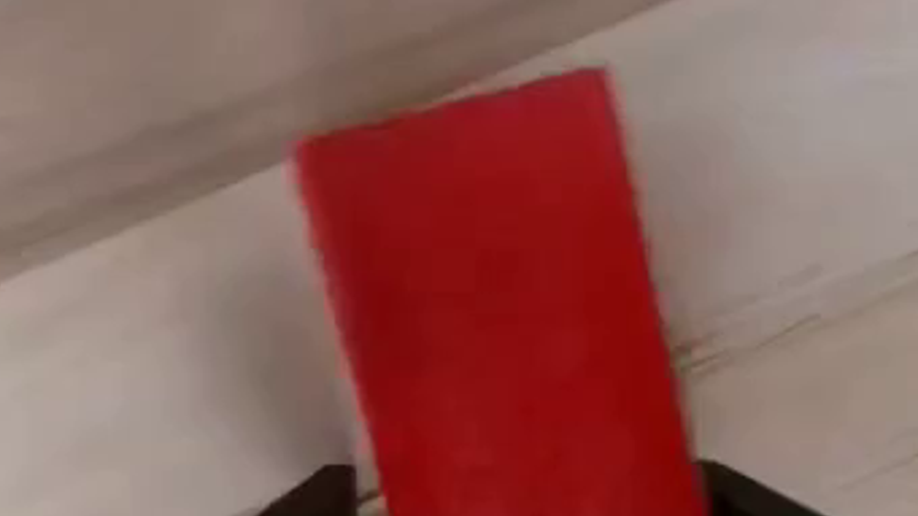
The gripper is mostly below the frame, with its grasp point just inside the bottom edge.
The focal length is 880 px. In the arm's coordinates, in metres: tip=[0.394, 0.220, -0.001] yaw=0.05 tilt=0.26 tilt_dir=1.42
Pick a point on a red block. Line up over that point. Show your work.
Red block: at (514, 403)
Going straight down, the gripper lands at: (534, 497)
Error right in the picture ≈ -0.006 m
Error up in the picture ≈ 0.016 m
Picture right, in the arm's axes = (cos(yaw), sin(yaw)) = (cos(0.05), sin(0.05)) = (0.999, 0.050)
Picture up, in the arm's axes = (-sin(yaw), cos(yaw)) = (-0.050, 0.999)
Move = error right × picture right + error up × picture up = -0.006 × (0.999, 0.050) + 0.016 × (-0.050, 0.999) = (-0.007, 0.016) m
Target = tip + move = (0.394, 0.220) + (-0.007, 0.016) = (0.387, 0.236) m
Length of the move = √((-0.007)² + 0.016²) = 0.017 m
Lined up before moving (within 0.02 m)? 0.017 < 0.02, so yes
